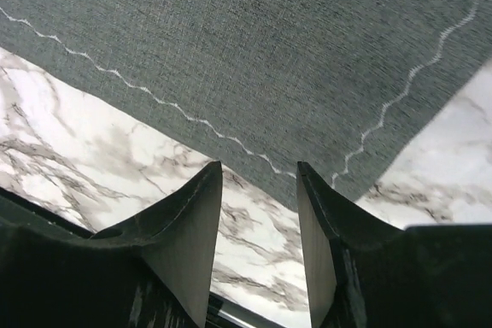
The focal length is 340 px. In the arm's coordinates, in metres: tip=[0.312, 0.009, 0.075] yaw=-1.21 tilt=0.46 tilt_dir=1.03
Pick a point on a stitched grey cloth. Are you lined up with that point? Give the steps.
Stitched grey cloth: at (278, 27)
Spot straight below the gripper: (292, 109)
Gap right in the image ≈ -0.009 m
Gap up in the image ≈ 0.048 m
Image right, in the arm's axes = (cos(yaw), sin(yaw)) = (cos(-1.21), sin(-1.21)) = (0.353, -0.936)
Image up, in the arm's axes = (-sin(yaw), cos(yaw)) = (0.936, 0.353)
Move = gap right × image right + gap up × image up = -0.009 × (0.353, -0.936) + 0.048 × (0.936, 0.353) = (0.042, 0.025) m
Goal = tip + move = (0.312, 0.009) + (0.042, 0.025) = (0.354, 0.034) m
Distance to move = √(0.042² + 0.025²) = 0.049 m
Lined up (within 0.02 m)? 0.049 ≥ 0.02, so no
